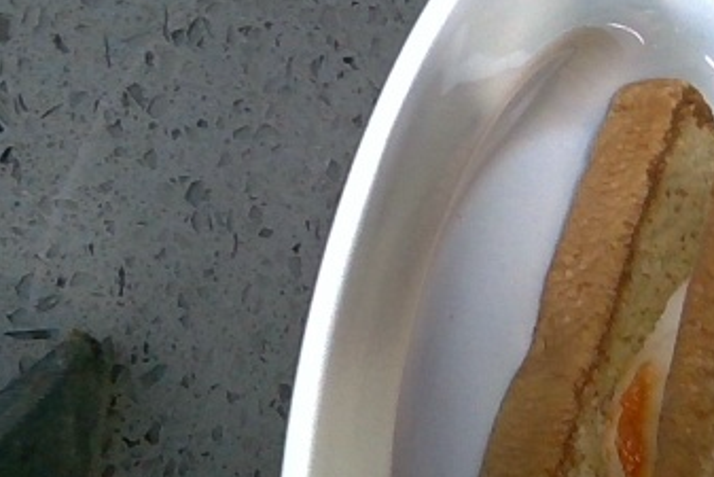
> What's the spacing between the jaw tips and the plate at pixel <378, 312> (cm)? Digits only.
1.0
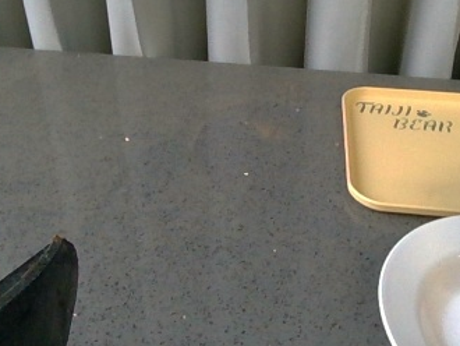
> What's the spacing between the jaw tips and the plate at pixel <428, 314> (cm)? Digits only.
31.7
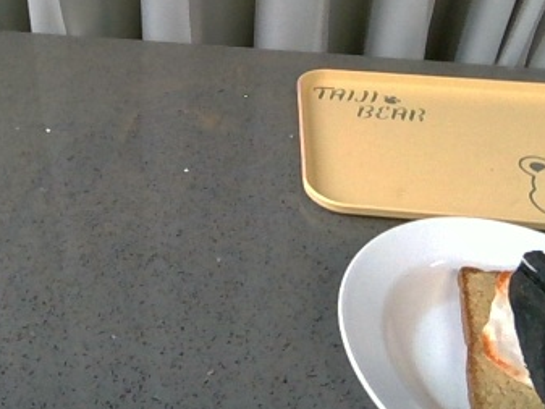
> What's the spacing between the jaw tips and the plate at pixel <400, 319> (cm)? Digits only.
32.6
